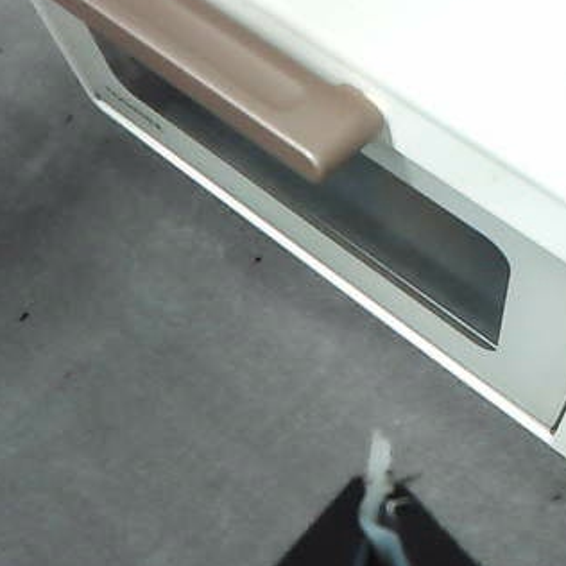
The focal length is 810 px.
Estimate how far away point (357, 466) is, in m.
0.373
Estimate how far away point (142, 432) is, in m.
0.384
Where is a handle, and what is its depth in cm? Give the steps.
Position in the image: (194, 42)
Edge pixels: (165, 78), (212, 6)
Span in pixels = sqrt((212 - 165)^2 + (78 - 6)^2) = 86 px
True span ≈ 2.5 cm
Distance = focal length * true span / span in pixels = 810 * 2.5 / 86 = 23.5 cm
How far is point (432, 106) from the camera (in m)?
0.208
